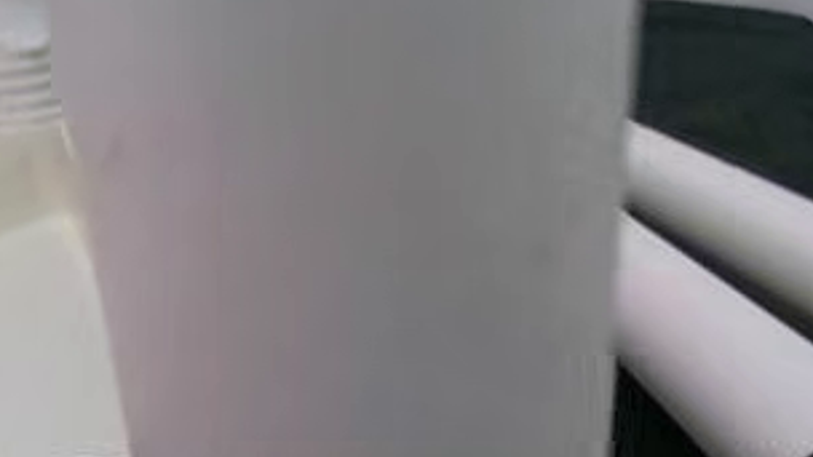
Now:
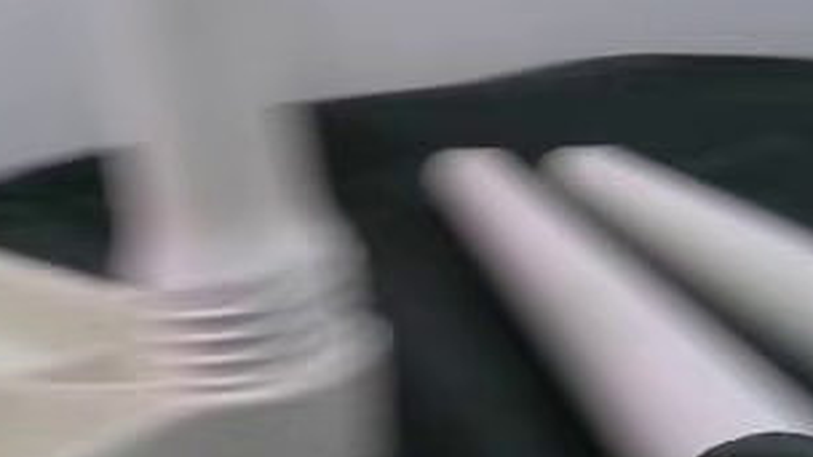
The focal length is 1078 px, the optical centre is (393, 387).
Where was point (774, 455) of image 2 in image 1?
on the gripper
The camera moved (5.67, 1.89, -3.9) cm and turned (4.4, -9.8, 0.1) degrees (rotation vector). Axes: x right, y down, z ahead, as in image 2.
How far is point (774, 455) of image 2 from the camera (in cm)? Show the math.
Match in image 1: it moves with the camera, so can't triangulate
Depth ≈ 9.1 cm
